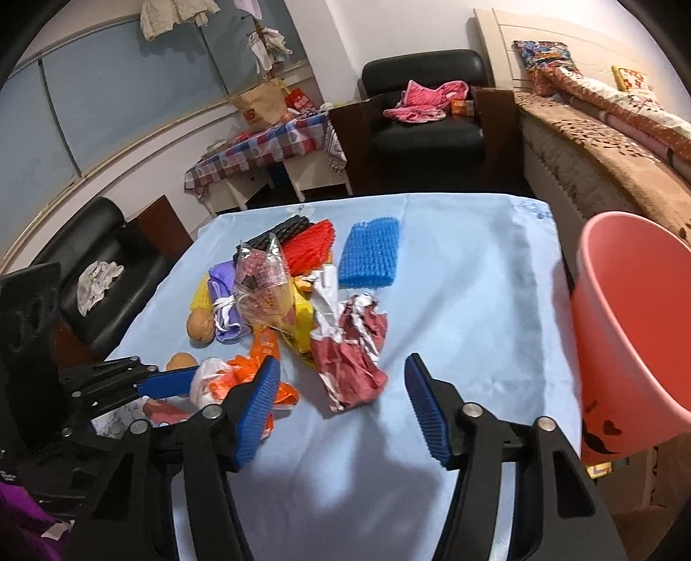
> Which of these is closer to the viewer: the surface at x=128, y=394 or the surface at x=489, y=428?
surface at x=489, y=428
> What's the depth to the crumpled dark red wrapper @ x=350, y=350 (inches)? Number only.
6.0
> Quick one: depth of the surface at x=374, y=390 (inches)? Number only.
5.8
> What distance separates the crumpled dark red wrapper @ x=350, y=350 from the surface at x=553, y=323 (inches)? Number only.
5.6
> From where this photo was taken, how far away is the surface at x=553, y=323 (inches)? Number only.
5.5
